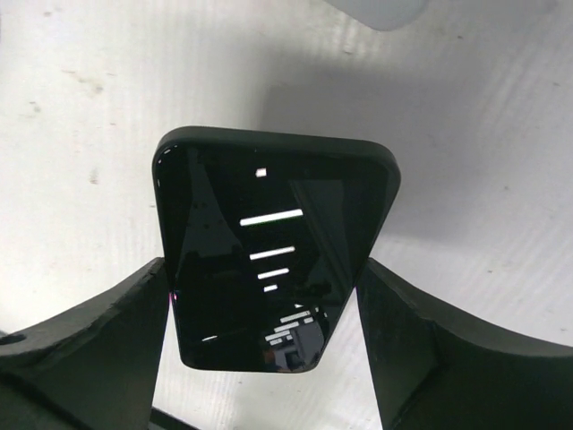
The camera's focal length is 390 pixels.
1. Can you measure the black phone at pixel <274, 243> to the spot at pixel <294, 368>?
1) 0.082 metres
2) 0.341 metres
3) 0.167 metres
1)
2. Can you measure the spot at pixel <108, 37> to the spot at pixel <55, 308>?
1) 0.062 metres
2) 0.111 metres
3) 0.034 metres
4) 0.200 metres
4)
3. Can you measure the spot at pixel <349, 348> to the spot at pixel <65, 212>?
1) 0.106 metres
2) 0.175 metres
2)
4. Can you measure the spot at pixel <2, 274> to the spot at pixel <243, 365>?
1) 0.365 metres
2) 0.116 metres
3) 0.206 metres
3)
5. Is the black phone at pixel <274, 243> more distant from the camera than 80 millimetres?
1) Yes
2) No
1)
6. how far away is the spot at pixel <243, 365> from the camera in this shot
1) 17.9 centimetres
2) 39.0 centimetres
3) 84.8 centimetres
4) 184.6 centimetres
1)
